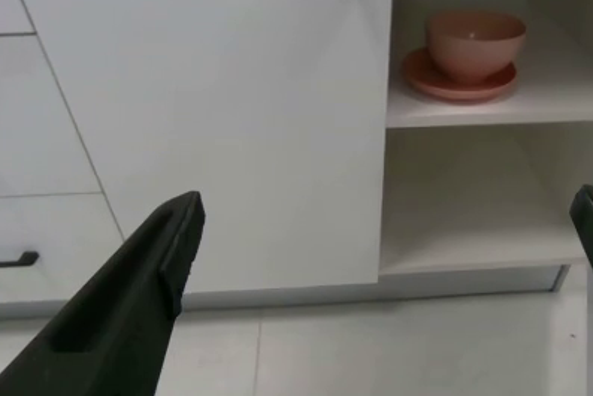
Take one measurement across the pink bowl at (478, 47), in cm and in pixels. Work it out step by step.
Actual size ≈ 12.4 cm
Endpoints: (427, 47), (520, 47)
Apparent size = 520 - 427 = 93 px
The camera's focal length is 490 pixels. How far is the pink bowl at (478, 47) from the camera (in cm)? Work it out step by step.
Depth = focal length × actual size / apparent size = 490 × 12.4 / 93 = 65.3 cm
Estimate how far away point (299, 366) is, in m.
0.810
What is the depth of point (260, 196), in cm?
67.8
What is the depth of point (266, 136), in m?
0.621
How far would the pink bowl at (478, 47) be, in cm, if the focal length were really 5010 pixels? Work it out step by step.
Depth = focal length × actual size / apparent size = 5010 × 12.4 / 93 = 668.0 cm
